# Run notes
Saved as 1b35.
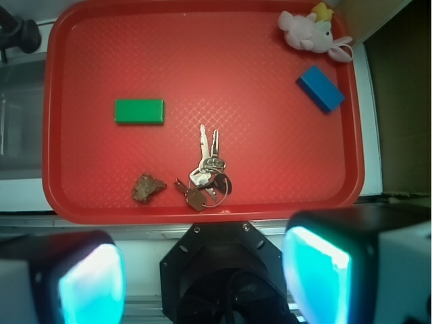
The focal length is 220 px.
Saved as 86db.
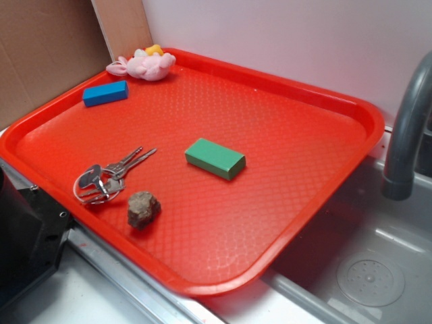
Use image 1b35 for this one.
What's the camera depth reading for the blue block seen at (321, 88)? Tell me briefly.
Somewhere near 283 millimetres.
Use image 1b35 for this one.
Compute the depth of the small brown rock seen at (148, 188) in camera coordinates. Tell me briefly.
257 millimetres from the camera.
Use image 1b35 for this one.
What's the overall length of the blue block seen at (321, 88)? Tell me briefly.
63 millimetres.
